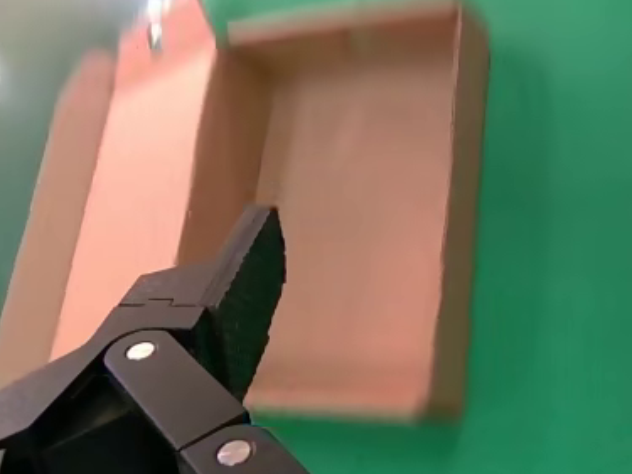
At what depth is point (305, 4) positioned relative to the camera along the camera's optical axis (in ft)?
1.790

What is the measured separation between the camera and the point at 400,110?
0.476 m

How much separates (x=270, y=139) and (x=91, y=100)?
211 mm

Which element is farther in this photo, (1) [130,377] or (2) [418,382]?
(2) [418,382]

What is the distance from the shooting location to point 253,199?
0.524 m

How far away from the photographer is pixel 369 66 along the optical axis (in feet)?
1.636

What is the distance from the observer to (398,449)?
42.1 cm

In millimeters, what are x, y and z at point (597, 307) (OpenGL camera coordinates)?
(151, -39, -377)

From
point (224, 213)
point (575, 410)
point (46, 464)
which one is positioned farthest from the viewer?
point (224, 213)

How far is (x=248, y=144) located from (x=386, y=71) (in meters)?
0.109

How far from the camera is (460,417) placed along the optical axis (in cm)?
40.5

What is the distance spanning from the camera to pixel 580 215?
0.393 m

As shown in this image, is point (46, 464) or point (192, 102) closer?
point (46, 464)

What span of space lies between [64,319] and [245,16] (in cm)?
26.6

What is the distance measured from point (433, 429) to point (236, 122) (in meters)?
0.246

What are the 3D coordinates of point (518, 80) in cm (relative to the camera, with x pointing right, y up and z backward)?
(12.4, 9.7, -43.5)

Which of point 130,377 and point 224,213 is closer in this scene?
point 130,377

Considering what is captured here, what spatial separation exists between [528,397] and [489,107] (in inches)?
6.94

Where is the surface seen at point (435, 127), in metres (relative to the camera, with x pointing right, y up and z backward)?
(0.076, 0.069, -0.458)

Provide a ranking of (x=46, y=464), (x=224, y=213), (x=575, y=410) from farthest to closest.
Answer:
(x=224, y=213) > (x=575, y=410) > (x=46, y=464)

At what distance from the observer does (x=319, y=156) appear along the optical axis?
50.5 centimetres

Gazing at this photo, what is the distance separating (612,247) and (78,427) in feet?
1.087

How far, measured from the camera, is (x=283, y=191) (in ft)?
1.682
